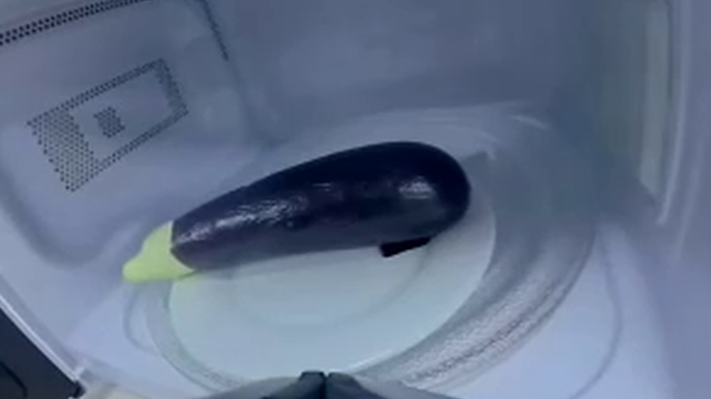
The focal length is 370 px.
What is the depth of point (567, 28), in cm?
21.2
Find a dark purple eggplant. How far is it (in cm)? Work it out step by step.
Position in the image: (312, 206)
Endpoints: (289, 168), (299, 256)
Apparent span = sqrt((299 - 289)^2 + (256 - 168)^2) = 89 px
Real span: about 3.8 cm
Depth = focal length * real span / apparent span = 370 * 3.8 / 89 = 15.8 cm
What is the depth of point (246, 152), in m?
0.348
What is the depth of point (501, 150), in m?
0.221
